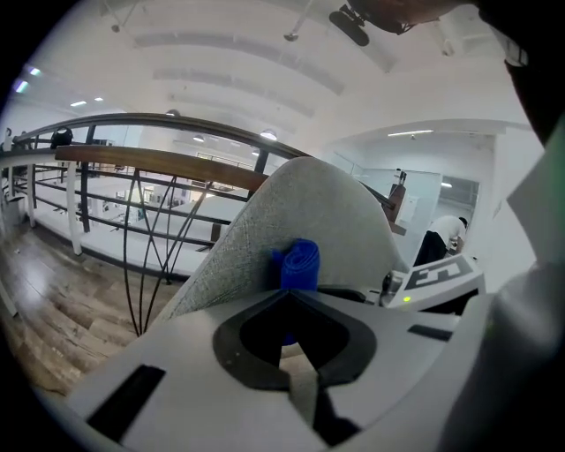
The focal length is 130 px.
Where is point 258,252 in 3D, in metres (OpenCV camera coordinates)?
(-0.026, 0.025, 0.124)

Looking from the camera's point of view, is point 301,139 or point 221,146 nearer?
point 301,139

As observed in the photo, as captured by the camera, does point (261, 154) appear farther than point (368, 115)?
No

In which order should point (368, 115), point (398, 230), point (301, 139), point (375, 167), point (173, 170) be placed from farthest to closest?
1. point (301, 139)
2. point (375, 167)
3. point (368, 115)
4. point (398, 230)
5. point (173, 170)

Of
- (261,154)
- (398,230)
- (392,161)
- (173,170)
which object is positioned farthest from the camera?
(392,161)

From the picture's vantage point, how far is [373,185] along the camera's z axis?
11.608 feet

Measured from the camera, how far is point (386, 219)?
25.4 centimetres

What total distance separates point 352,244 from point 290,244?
0.428 feet

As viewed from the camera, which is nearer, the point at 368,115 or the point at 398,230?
the point at 398,230

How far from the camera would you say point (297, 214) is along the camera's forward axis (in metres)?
0.154

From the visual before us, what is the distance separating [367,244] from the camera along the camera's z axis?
229 millimetres

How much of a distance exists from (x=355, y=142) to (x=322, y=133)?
3.577ft

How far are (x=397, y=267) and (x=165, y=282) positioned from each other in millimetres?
1127

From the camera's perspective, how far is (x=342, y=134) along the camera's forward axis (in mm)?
2331

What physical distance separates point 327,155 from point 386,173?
179.2 centimetres

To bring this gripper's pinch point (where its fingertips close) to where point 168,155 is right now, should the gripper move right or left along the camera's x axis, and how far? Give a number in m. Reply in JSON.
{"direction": "left", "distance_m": 0.167}

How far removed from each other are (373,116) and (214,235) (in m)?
3.382

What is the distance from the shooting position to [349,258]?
8.34 inches

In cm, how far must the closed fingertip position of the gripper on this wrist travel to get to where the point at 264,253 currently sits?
4.3

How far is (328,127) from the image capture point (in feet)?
9.209

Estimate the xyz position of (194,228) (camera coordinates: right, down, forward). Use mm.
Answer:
(-1521, 33, 1997)

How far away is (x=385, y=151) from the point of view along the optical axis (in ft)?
10.080

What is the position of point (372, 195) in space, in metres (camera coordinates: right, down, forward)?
(0.182, -0.065, 0.248)

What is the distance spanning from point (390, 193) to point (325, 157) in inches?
100.10

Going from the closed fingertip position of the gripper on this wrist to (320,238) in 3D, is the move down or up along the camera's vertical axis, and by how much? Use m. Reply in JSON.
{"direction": "up", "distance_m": 0.036}

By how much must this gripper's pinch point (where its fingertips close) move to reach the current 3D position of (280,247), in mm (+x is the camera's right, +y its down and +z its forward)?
(-13, -31, 28)

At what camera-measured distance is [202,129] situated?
0.597 metres
